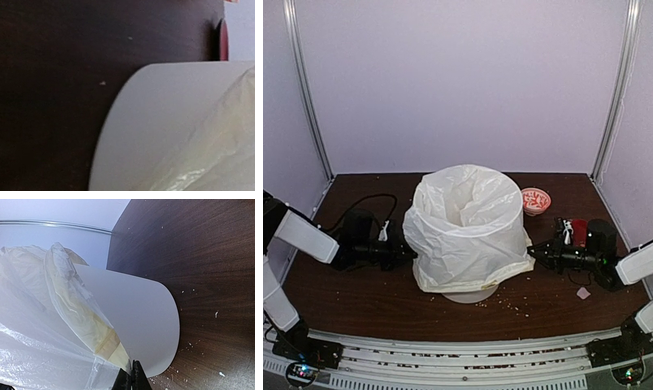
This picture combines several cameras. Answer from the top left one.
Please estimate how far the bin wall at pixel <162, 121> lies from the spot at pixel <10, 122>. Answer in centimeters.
Roughly 8.6 centimeters
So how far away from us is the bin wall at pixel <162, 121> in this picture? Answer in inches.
Roughly 5.9 inches
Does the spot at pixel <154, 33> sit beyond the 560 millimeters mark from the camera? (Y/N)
N
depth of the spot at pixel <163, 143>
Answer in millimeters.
Roughly 144 millimeters
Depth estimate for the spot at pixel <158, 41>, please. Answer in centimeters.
Roughly 23.7 centimeters
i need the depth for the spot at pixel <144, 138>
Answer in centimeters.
Roughly 14.8 centimeters
